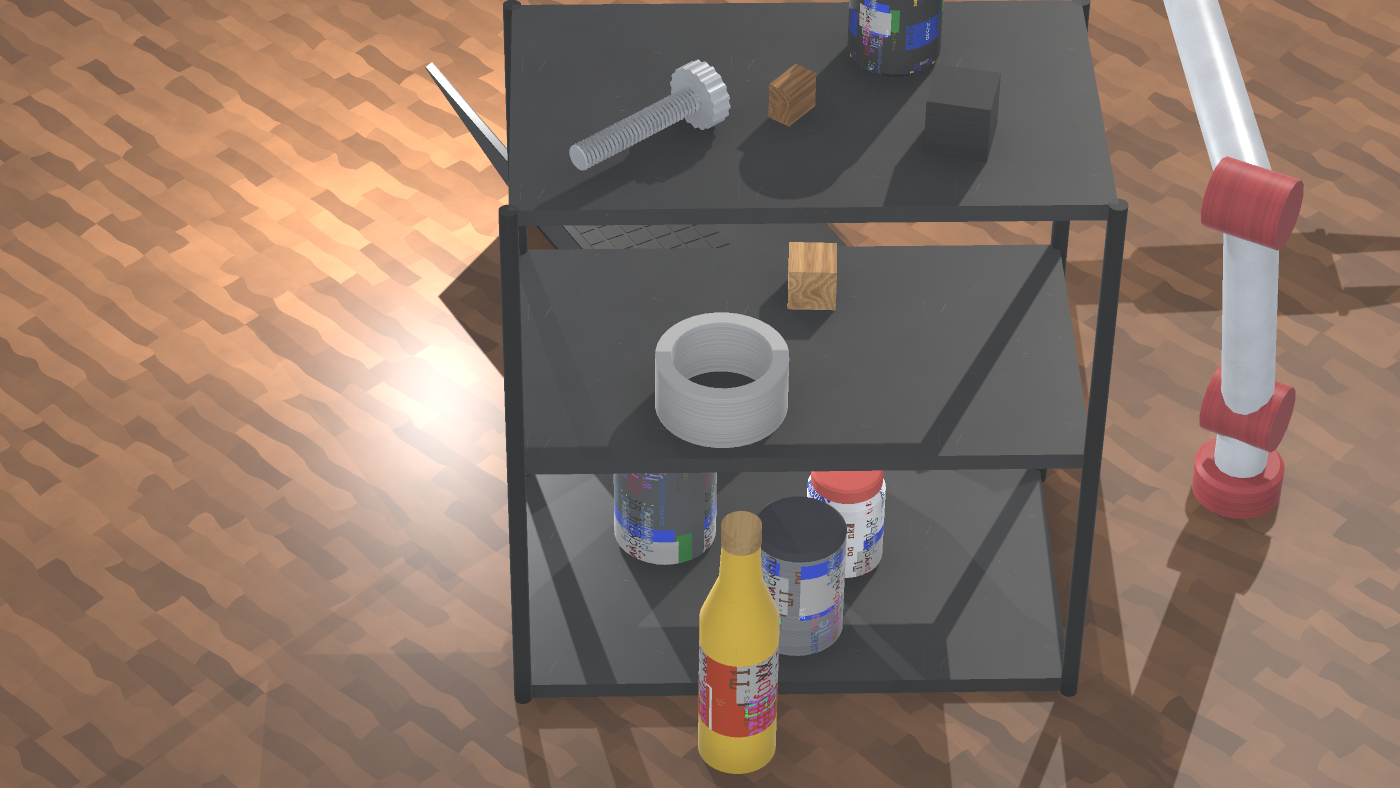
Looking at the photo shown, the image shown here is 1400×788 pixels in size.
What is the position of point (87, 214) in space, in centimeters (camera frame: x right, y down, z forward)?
(-55.2, -16.2, 339.4)

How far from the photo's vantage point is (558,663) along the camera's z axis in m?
2.945

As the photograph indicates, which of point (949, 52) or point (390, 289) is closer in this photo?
point (949, 52)

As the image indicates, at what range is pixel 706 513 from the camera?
9.873 ft

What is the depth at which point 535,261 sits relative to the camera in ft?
9.687

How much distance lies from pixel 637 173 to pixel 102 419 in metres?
0.721

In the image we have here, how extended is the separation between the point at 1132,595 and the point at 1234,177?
37.8 centimetres

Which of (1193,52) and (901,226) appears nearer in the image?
(1193,52)

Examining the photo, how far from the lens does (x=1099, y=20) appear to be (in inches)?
143.27

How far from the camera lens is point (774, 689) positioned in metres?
2.840

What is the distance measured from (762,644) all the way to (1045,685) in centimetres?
27.3

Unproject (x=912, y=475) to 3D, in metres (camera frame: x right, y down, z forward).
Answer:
(0.176, 0.067, 3.116)

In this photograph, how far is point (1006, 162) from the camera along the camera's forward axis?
2.669 m

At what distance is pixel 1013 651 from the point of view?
2.959 metres

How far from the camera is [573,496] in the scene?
10.145 ft

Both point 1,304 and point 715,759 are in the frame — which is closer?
point 715,759

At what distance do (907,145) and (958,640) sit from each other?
1.547ft
